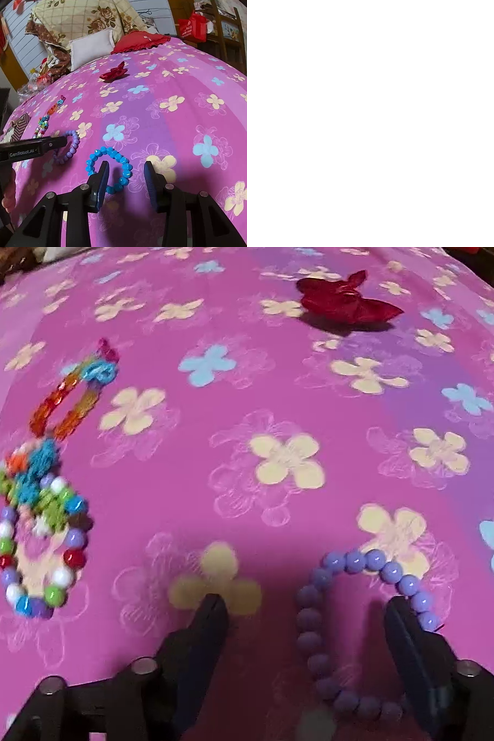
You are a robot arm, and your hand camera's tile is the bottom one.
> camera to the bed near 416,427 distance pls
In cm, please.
Looks like 18.0 centimetres.
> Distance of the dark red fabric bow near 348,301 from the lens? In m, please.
The depth is 0.231 metres.
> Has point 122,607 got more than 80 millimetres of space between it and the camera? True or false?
True.
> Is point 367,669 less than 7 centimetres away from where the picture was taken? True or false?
False.
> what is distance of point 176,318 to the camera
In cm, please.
About 24.7 centimetres from the camera.
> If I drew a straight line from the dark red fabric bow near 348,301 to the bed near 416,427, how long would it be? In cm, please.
The distance is about 13.0 centimetres.
